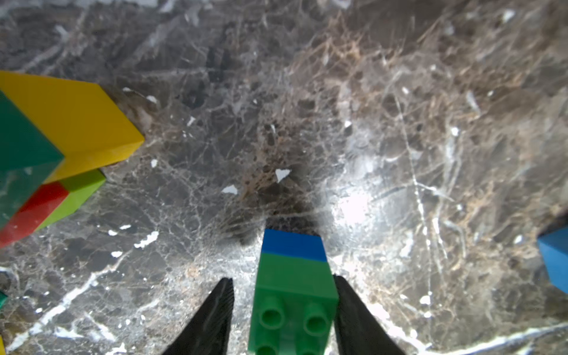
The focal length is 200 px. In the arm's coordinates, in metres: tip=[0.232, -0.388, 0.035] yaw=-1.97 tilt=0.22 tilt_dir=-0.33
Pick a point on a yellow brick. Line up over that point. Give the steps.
Yellow brick: pixel (69, 109)
Where the gripper would land: (279, 256)
Error right in the picture ≈ -0.077 m
Error up in the picture ≈ 0.076 m
Picture right, in the arm's axes = (cos(yaw), sin(yaw)) = (cos(-1.97), sin(-1.97)) = (-0.389, -0.921)
Picture up, in the arm's axes = (-sin(yaw), cos(yaw)) = (0.921, -0.389)
Move = error right × picture right + error up × picture up = -0.077 × (-0.389, -0.921) + 0.076 × (0.921, -0.389) = (0.100, 0.041) m
Goal = tip + move = (0.232, -0.388) + (0.100, 0.041) = (0.332, -0.347) m
Distance to move = √(0.100² + 0.041²) = 0.108 m
Lined up before the move (within 0.02 m)? 0.108 ≥ 0.02, so no
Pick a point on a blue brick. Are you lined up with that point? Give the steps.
Blue brick: pixel (282, 243)
Where the gripper would land: (279, 256)
Error right in the picture ≈ 0.002 m
Error up in the picture ≈ 0.016 m
Picture right, in the arm's axes = (cos(yaw), sin(yaw)) = (cos(-1.97), sin(-1.97)) = (-0.389, -0.921)
Picture up, in the arm's axes = (-sin(yaw), cos(yaw)) = (0.921, -0.389)
Move = error right × picture right + error up × picture up = 0.002 × (-0.389, -0.921) + 0.016 × (0.921, -0.389) = (0.014, -0.008) m
Goal = tip + move = (0.232, -0.388) + (0.014, -0.008) = (0.246, -0.396) m
Distance to move = √(0.014² + (-0.008)²) = 0.016 m
Lined up (within 0.02 m)? 0.016 < 0.02, so yes
